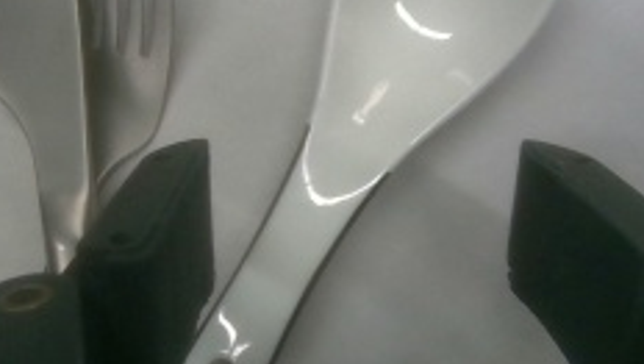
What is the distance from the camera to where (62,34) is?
0.123 meters

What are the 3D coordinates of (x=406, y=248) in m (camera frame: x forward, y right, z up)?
(0.129, 0.018, -0.014)

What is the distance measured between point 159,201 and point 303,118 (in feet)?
0.196

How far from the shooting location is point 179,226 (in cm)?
8.0

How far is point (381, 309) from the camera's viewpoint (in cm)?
12.8

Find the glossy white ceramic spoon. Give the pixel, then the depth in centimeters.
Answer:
(387,84), 13.1 centimeters

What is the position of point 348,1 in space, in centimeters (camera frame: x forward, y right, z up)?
(12.9, 0.6, 3.9)

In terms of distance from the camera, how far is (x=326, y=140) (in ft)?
0.421

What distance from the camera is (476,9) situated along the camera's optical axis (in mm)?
126

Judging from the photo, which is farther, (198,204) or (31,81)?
(31,81)

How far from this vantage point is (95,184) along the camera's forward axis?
125 mm

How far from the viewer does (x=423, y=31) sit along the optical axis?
0.130 m

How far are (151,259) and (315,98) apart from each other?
2.85 inches

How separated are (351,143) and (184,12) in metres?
0.050

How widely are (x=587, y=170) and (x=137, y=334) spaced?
0.211ft

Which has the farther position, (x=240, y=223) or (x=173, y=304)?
(x=240, y=223)

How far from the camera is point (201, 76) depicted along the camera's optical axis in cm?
13.5
